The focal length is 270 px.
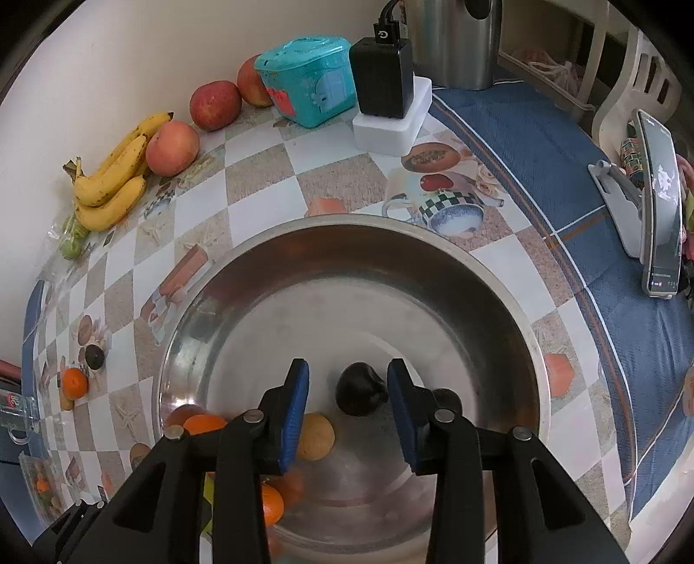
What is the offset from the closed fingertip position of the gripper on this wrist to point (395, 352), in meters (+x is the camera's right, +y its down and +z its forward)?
(0.028, -0.005, 0.024)

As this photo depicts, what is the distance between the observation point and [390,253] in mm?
152

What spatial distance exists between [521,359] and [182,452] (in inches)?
5.82

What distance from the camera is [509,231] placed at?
163 millimetres

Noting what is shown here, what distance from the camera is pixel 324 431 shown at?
128mm

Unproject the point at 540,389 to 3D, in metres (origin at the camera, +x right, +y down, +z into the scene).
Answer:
(0.096, 0.045, 0.100)

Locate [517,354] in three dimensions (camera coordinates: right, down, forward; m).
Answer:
(0.088, 0.029, 0.114)

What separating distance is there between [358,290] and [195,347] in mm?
117

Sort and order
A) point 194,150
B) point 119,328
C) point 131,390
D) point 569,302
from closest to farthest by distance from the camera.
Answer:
point 569,302, point 131,390, point 119,328, point 194,150

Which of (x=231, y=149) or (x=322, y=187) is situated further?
(x=231, y=149)

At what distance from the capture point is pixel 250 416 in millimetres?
76

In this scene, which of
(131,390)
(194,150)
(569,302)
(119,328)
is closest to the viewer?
(569,302)

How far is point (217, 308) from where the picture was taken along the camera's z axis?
163 mm

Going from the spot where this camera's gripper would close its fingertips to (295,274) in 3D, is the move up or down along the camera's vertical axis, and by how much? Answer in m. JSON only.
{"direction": "up", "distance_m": 0.052}

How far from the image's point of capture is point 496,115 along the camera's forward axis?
206 millimetres

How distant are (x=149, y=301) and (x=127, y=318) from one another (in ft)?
0.137

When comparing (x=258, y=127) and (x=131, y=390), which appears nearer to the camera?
(x=131, y=390)

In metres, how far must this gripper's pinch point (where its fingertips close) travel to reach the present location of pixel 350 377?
0.007

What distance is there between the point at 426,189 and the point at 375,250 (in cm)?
7.7

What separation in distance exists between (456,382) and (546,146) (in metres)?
0.255

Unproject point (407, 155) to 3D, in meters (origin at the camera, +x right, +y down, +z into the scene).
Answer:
(0.053, -0.122, 0.202)

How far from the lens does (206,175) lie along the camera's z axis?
24.1 cm

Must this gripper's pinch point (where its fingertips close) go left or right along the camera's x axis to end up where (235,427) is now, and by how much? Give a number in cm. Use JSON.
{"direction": "left", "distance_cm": 3.5}

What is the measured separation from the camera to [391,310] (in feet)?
0.525

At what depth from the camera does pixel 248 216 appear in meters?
0.206

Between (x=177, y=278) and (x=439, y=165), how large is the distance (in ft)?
0.807

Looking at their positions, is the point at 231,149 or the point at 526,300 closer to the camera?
the point at 526,300
